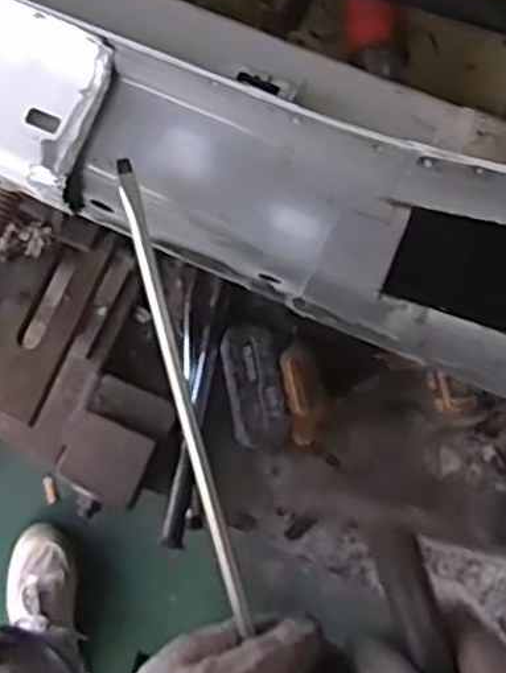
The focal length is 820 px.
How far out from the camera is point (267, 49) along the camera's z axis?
0.456 m

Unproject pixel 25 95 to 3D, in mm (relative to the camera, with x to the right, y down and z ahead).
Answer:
(-128, -136, 438)

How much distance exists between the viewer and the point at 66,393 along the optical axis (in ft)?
2.803

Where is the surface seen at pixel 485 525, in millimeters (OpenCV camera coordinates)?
(226, 178, 879)

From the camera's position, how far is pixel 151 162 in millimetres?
449

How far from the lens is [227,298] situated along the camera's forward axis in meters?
0.870

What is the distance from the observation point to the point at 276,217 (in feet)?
1.459

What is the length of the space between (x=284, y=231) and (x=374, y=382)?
0.436 meters

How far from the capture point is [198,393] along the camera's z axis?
0.865 m

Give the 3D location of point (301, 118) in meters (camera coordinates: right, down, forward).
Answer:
(0.025, -0.114, 0.412)

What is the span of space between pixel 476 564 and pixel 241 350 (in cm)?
31.5

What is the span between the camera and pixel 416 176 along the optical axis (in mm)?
439

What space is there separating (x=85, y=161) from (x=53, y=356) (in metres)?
0.225

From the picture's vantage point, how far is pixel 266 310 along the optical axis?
898 mm

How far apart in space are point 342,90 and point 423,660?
0.287 meters

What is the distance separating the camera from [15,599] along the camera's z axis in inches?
51.79
